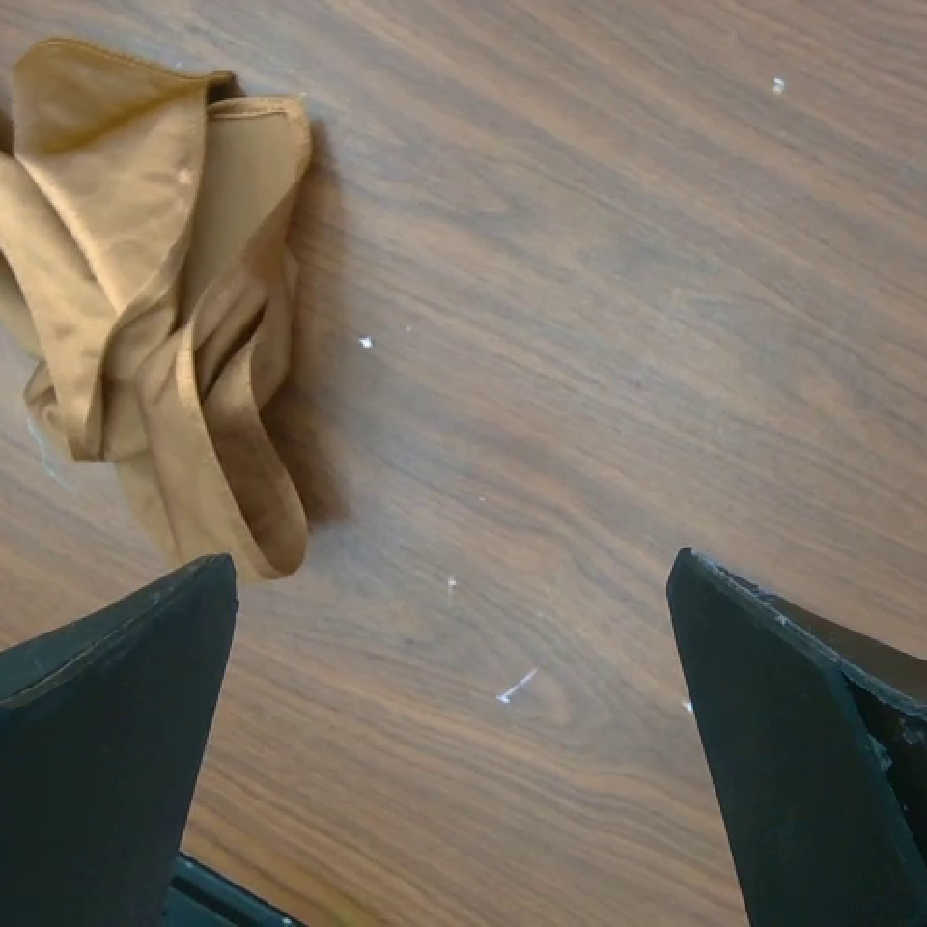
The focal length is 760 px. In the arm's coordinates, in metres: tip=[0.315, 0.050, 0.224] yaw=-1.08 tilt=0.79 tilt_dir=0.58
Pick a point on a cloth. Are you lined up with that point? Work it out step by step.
Cloth: pixel (118, 236)
Where the gripper would land if lowered straight down: (496, 474)
Offset right in the picture ≈ -0.148 m
Offset up in the picture ≈ 0.099 m
Picture right, in the arm's axes = (cos(yaw), sin(yaw)) = (cos(-1.08), sin(-1.08)) = (0.471, -0.882)
Picture up, in the arm's axes = (-sin(yaw), cos(yaw)) = (0.882, 0.471)
Move = offset right * picture right + offset up * picture up = -0.148 * (0.471, -0.882) + 0.099 * (0.882, 0.471) = (0.018, 0.177) m
Target = tip + move = (0.315, 0.050) + (0.018, 0.177) = (0.333, 0.227) m
Length of the move = sqrt(0.018^2 + 0.177^2) = 0.178 m
Lined up (within 0.02 m)? 0.178 >= 0.02, so no
